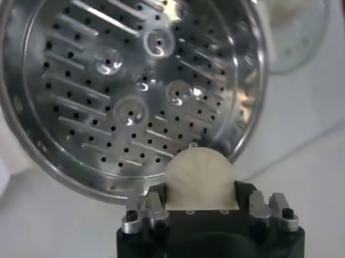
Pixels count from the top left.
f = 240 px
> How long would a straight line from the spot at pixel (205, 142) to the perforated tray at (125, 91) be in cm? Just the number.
14
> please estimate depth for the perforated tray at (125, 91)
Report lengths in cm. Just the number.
33
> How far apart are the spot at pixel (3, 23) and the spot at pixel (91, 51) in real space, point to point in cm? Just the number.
10
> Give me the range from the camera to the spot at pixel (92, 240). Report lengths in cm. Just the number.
49
